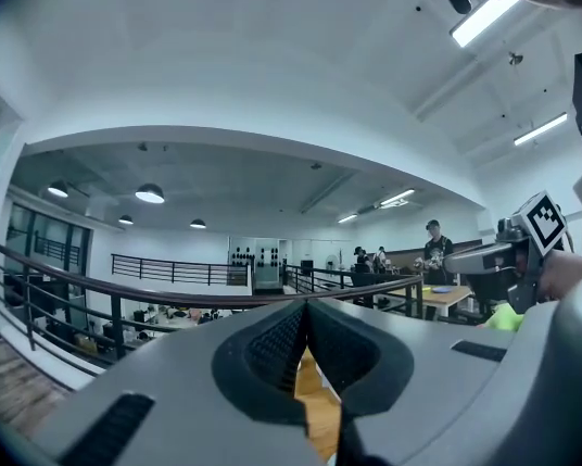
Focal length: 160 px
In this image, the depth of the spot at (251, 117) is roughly 1.03 m.
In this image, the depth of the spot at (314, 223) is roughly 6.24 m.
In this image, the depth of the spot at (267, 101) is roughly 1.09 m.
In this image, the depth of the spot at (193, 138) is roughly 1.01 m.
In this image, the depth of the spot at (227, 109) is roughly 0.99 m.
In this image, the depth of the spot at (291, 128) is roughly 1.10 m.
